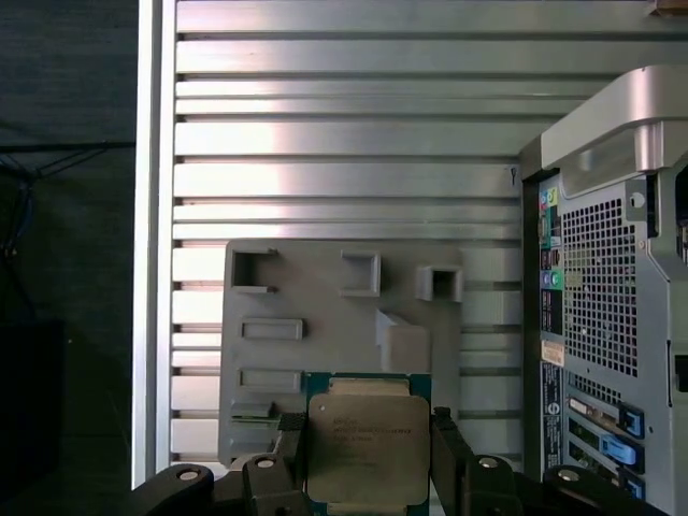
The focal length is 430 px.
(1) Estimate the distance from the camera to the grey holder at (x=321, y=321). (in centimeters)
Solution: 39.0 centimetres.
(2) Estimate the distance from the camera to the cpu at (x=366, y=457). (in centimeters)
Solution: 14.9 centimetres.
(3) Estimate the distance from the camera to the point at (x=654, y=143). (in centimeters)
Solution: 23.6 centimetres.
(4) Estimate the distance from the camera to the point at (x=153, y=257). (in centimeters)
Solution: 40.4 centimetres.
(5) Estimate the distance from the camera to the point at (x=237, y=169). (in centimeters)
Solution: 40.4 centimetres.
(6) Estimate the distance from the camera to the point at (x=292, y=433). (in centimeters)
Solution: 13.7 centimetres.
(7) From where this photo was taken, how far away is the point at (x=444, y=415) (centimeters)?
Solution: 15.3 centimetres.
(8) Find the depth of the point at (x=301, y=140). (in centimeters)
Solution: 40.4 centimetres.
